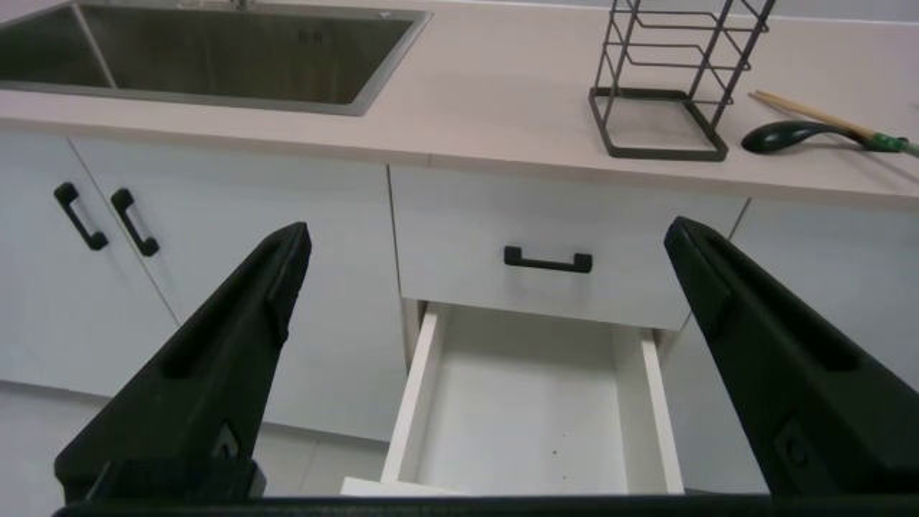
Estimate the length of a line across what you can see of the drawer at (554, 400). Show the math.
Real size ≈ 33.0 cm
Endpoints: (402, 398), (665, 403)
Size in the image = √((665 - 402)² + (403 - 398)²) = 263 px
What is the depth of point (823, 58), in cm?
73.6
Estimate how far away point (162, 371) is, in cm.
7.9
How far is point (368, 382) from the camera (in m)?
0.794
